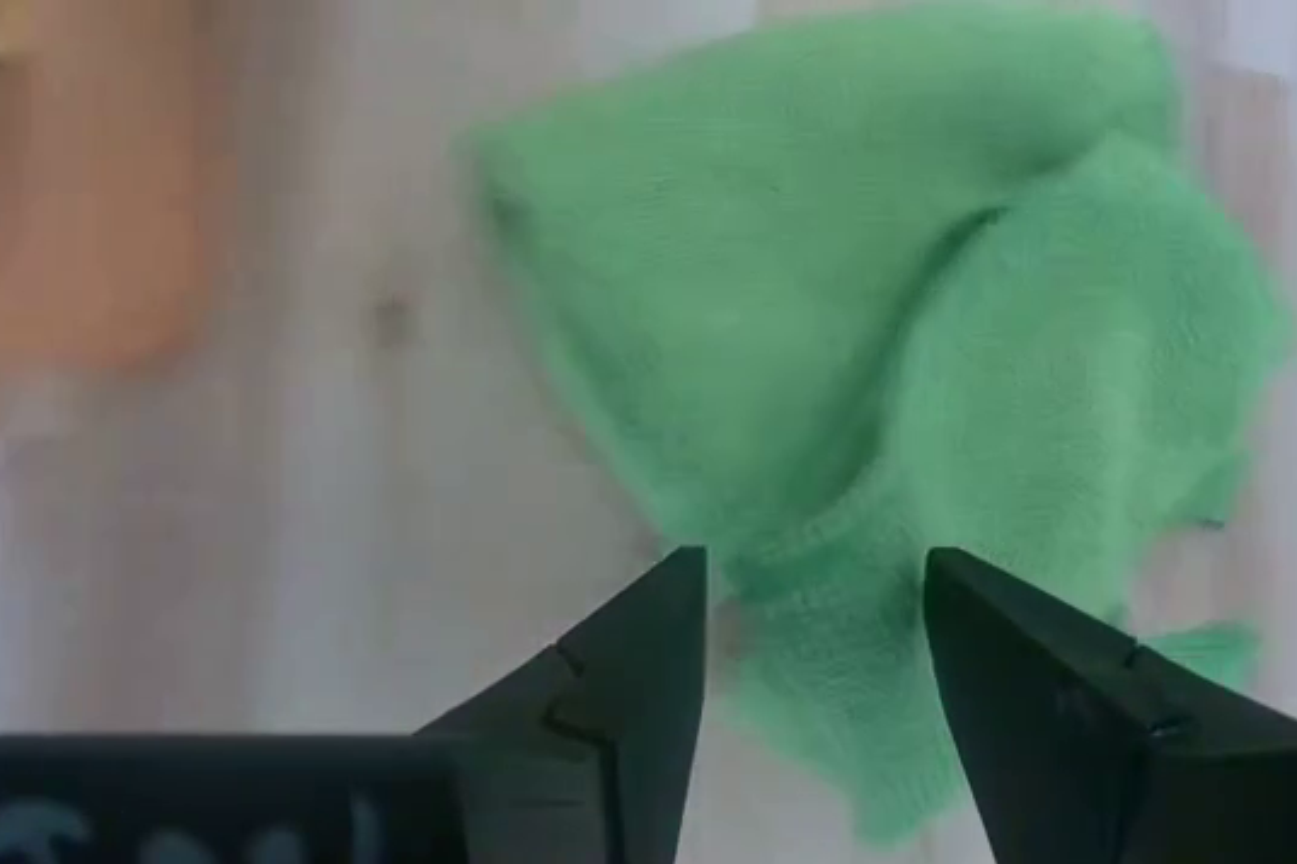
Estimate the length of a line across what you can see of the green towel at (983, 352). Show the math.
Physical size ≈ 13.3 cm
Edge pixels: (642, 507), (1240, 236)
Size in pixels = √((1240 − 642)² + (507 − 236)²) = 657 px
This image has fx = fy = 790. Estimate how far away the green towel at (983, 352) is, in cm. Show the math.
Depth = focal length × physical size ÷ size in pixels = 790 × 13.3 ÷ 657 = 16.0 cm
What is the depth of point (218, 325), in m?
0.156
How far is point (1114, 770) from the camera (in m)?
0.062
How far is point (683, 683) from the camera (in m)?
0.084
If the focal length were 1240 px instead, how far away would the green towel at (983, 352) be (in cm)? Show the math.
Depth = focal length × physical size ÷ size in pixels = 1240 × 13.3 ÷ 657 = 25.1 cm
